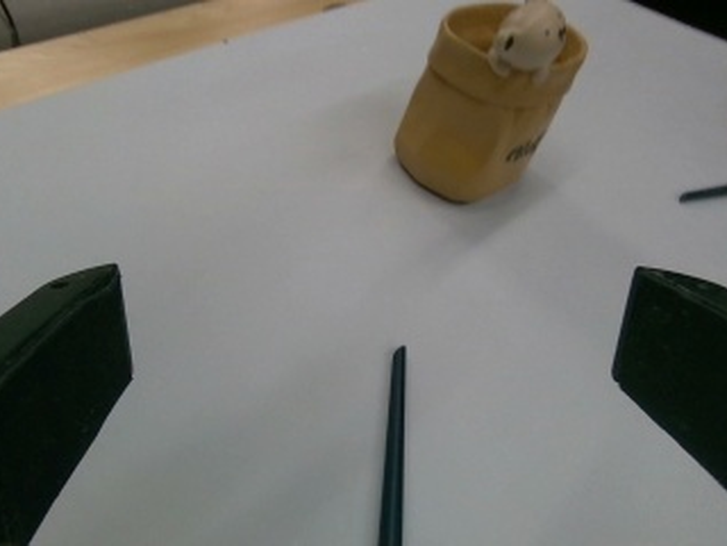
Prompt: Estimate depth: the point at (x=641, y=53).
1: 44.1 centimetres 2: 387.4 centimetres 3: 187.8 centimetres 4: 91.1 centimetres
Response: 1

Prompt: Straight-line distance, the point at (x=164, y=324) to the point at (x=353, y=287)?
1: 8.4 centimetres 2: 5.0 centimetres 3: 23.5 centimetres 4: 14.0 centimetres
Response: 1

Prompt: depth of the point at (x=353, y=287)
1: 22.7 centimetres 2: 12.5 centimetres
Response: 1

